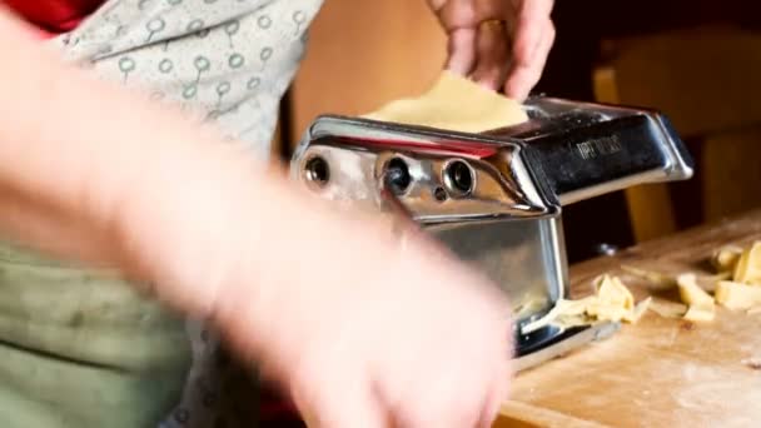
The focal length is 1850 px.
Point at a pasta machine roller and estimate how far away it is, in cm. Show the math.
Pixel: (497, 190)
Edge pixels: (291, 172), (689, 175)
Apparent size = sqrt((689 - 291)^2 + (175 - 172)^2) = 398 px
Real size: about 21.0 cm
Distance from the camera = focal length * real size / apparent size = 1850 * 21.0 / 398 = 97.6 cm
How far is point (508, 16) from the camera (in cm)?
112.6
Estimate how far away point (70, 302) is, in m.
1.000
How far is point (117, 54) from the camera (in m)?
0.993
